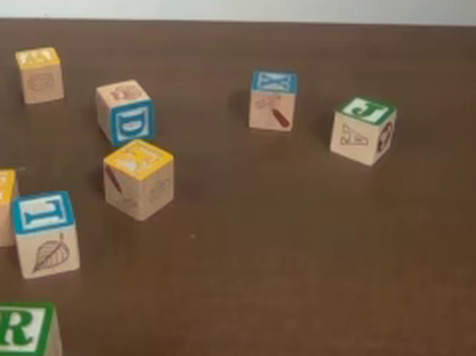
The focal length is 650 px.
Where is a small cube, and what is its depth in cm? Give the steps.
Location: (138, 172)
Endpoints: (139, 142), (139, 219)
Apparent span = 219 − 142 = 77 px
True span ≈ 4.5 cm
Distance from the camera = focal length × true span / apparent span = 650 × 4.5 / 77 = 38.0 cm
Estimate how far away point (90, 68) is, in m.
0.542
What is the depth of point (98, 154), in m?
0.432
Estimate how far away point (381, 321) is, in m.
0.306
